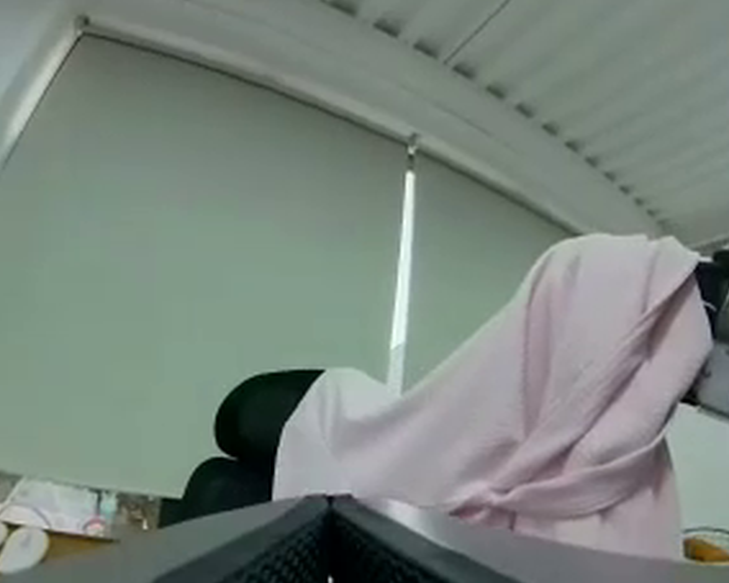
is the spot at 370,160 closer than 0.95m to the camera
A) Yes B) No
B) No
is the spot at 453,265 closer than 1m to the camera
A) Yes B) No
B) No
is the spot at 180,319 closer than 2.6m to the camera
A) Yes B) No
A) Yes
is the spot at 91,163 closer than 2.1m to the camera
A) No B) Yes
B) Yes
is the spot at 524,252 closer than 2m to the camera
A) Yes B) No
B) No
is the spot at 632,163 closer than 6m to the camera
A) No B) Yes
B) Yes
